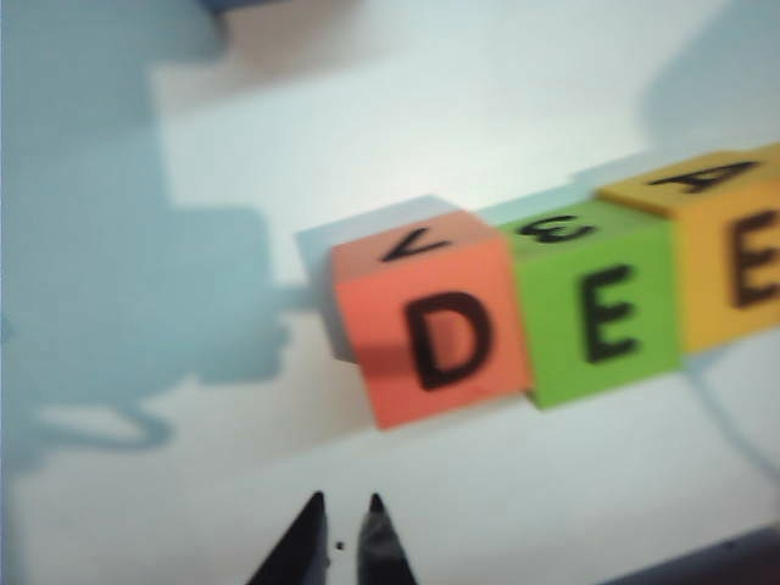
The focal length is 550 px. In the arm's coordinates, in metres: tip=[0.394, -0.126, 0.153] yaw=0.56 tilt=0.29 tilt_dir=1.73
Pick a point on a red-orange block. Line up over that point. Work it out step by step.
Red-orange block: at (423, 287)
Spot straight below the gripper: (339, 320)
Gap right in the picture: about 0.023 m
Gap up in the picture: about 0.026 m
Picture right, in the arm's axes = (cos(yaw), sin(yaw)) = (cos(0.56), sin(0.56)) = (0.847, 0.531)
Picture up, in the arm's axes = (-sin(yaw), cos(yaw)) = (-0.531, 0.847)
Move = gap right * picture right + gap up * picture up = 0.023 * (0.847, 0.531) + 0.026 * (-0.531, 0.847) = (0.006, 0.034) m
New position = tip + move = (0.394, -0.126) + (0.006, 0.034) = (0.400, -0.092) m
Length of the move = sqrt(0.006^2 + 0.034^2) = 0.035 m
Lined up already (within 0.02 m)? 0.035 >= 0.02, so no
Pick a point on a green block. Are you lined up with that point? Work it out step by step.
Green block: at (594, 261)
Spot straight below the gripper: (339, 320)
Gap right in the picture: about 0.074 m
Gap up in the picture: about 0.033 m
Picture right, in the arm's axes = (cos(yaw), sin(yaw)) = (cos(0.56), sin(0.56)) = (0.847, 0.531)
Picture up, in the arm's axes = (-sin(yaw), cos(yaw)) = (-0.531, 0.847)
Move = gap right * picture right + gap up * picture up = 0.074 * (0.847, 0.531) + 0.033 * (-0.531, 0.847) = (0.045, 0.067) m
New position = tip + move = (0.394, -0.126) + (0.045, 0.067) = (0.439, -0.059) m
Length of the move = sqrt(0.045^2 + 0.067^2) = 0.081 m
Lined up (within 0.02 m)? 0.081 >= 0.02, so no
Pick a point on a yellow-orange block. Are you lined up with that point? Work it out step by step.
Yellow-orange block: at (719, 195)
Spot straight below the gripper: (339, 320)
Gap right in the picture: about 0.108 m
Gap up in the picture: about 0.052 m
Picture right, in the arm's axes = (cos(yaw), sin(yaw)) = (cos(0.56), sin(0.56)) = (0.847, 0.531)
Picture up, in the arm's axes = (-sin(yaw), cos(yaw)) = (-0.531, 0.847)
Move = gap right * picture right + gap up * picture up = 0.108 * (0.847, 0.531) + 0.052 * (-0.531, 0.847) = (0.064, 0.101) m
New position = tip + move = (0.394, -0.126) + (0.064, 0.101) = (0.458, -0.025) m
Length of the move = sqrt(0.064^2 + 0.101^2) = 0.120 m
Lined up (within 0.02 m)? 0.120 >= 0.02, so no
